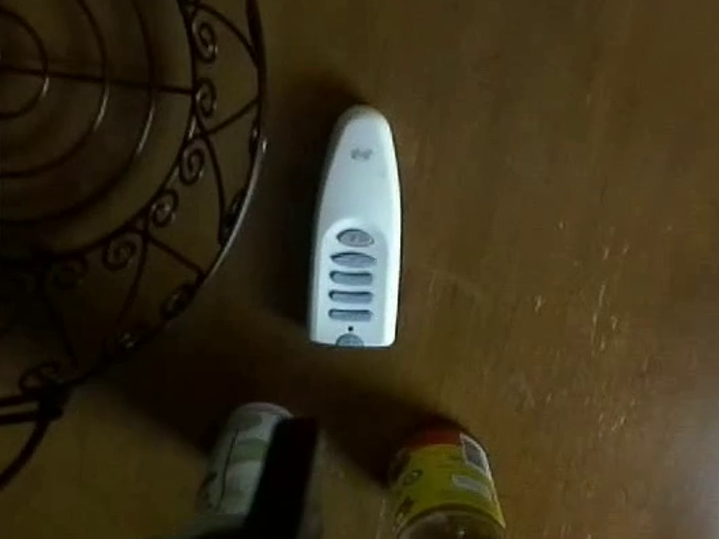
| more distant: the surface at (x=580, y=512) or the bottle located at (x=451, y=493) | surface at (x=580, y=512) |
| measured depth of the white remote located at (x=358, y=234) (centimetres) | 54 |
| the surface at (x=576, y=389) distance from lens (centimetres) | 59 |
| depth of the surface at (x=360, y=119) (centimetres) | 53 |
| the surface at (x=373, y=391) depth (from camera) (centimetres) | 59 |
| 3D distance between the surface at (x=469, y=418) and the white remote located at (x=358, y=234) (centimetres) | 14 |
